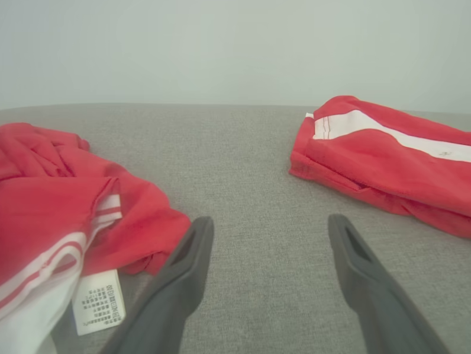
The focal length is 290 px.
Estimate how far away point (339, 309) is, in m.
0.19
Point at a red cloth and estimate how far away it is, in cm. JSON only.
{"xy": [9, 194], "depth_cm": 15.9}
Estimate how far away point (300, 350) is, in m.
0.17
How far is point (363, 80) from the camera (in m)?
0.62
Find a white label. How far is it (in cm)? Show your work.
Location: (99, 300)
Edges: (91, 275), (103, 329)
Span in pixels = √((103 - 91)² + (329 - 275)²) = 55 px
True span ≈ 3.1 cm
Distance = focal length × true span / span in pixels = 290 × 3.1 / 55 = 16.3 cm
